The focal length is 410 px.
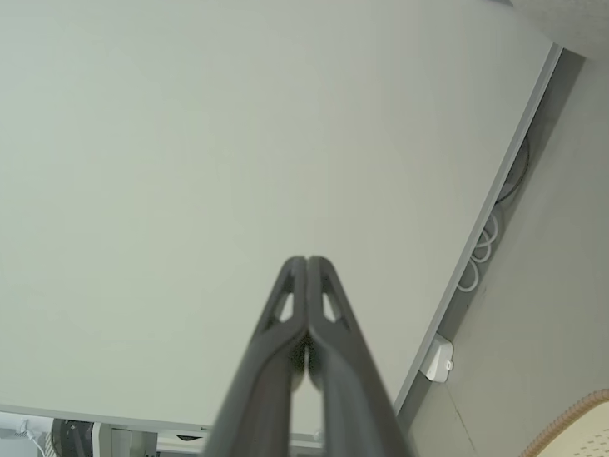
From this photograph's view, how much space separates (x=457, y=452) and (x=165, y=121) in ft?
2.672

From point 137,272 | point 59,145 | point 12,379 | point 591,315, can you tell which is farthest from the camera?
point 12,379

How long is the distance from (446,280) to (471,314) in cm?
10.8

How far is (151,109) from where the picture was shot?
2.001 ft

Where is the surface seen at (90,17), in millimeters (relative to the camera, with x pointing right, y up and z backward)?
(-288, 283, -554)

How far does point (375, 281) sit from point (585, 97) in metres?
0.462

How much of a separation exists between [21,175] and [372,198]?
562 millimetres

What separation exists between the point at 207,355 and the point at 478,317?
1.811 feet

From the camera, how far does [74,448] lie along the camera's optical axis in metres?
1.018

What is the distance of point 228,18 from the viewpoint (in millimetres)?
569

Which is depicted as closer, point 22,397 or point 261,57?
point 261,57

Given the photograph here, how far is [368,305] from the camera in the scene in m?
0.796

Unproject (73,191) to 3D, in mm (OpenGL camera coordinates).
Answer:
(-368, 60, -651)

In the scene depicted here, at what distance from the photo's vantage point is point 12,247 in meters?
0.682

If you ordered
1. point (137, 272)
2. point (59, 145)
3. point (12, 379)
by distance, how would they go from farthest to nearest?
point (12, 379)
point (137, 272)
point (59, 145)

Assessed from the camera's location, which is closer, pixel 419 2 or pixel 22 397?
pixel 419 2

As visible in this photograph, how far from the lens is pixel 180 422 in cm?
88.6

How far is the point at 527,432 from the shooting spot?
61.8 cm

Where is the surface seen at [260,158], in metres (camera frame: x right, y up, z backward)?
(-0.070, 0.111, -0.655)

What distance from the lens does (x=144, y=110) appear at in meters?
0.609

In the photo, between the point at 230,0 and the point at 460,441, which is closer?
the point at 230,0

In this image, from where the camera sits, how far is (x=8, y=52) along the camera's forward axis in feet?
1.844

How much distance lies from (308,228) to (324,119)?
0.187m
